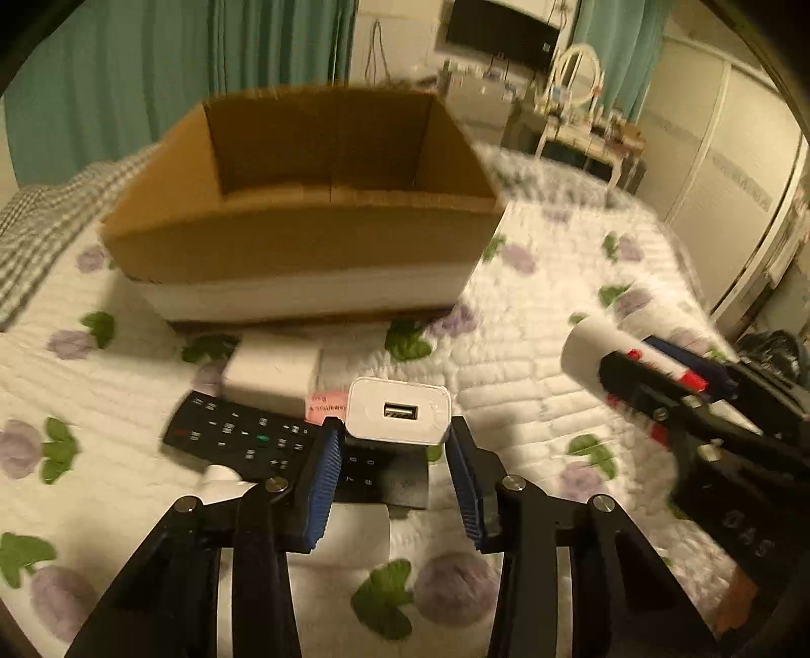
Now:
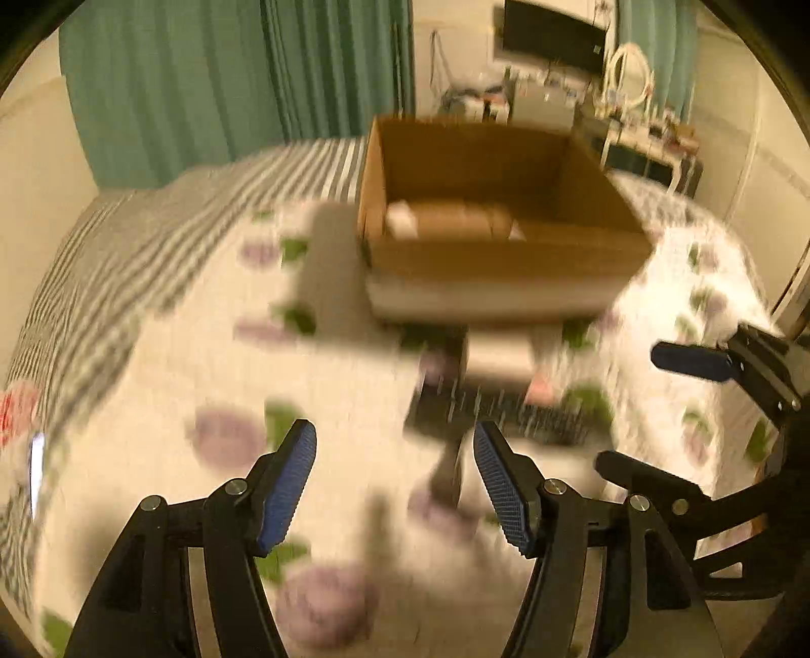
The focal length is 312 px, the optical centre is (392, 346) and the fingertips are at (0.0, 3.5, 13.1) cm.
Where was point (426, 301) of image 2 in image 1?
[210, 301]
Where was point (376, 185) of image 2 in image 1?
[194, 173]
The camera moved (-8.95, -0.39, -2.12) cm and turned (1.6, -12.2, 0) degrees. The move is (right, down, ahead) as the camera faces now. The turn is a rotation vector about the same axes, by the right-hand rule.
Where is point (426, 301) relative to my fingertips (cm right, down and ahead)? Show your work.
Same point in image 1: (210, 301)
Lens distortion: too large to triangulate
Estimated depth ≈ 21.7 cm
Right of the camera = (x - centre x) · depth / focal length = (426 - 392) · 21.7 / 312 = 2.4 cm
Down from the camera = (y - centre y) · depth / focal length = (301 - 346) · 21.7 / 312 = -3.1 cm
From the fingertips = (right, down, depth) - fingertips = (2.4, -3.1, 21.7) - (0.0, 3.5, 13.1) = (2.4, -6.6, 8.6) cm
Between the fingers? no
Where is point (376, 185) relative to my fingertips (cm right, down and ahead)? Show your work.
Same point in image 1: (194, 173)
Lens distortion: too large to triangulate
Estimated depth ≈ 24.7 cm
Right of the camera ≈ -1.3 cm
Down from the camera ≈ -14.1 cm
From the fingertips = (right, down, depth) - fingertips = (-1.3, -14.1, 24.7) - (0.0, 3.5, 13.1) = (-1.3, -17.6, 11.6) cm
Between the fingers? no
